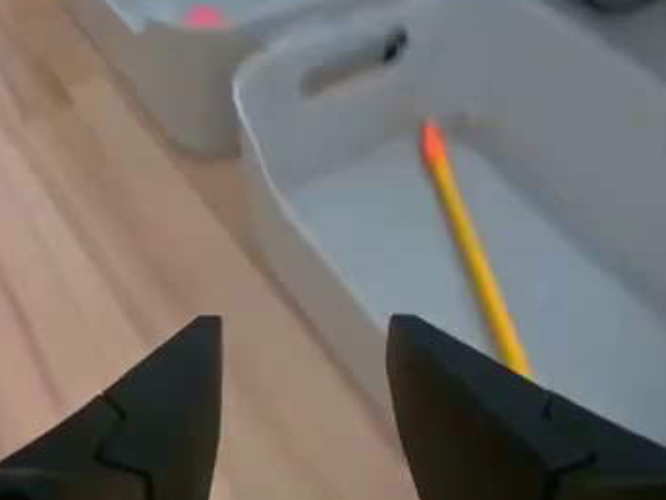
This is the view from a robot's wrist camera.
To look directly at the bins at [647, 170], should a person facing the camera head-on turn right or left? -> left
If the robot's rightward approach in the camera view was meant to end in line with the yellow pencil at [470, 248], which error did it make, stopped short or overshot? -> stopped short
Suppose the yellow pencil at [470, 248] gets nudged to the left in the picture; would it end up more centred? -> yes
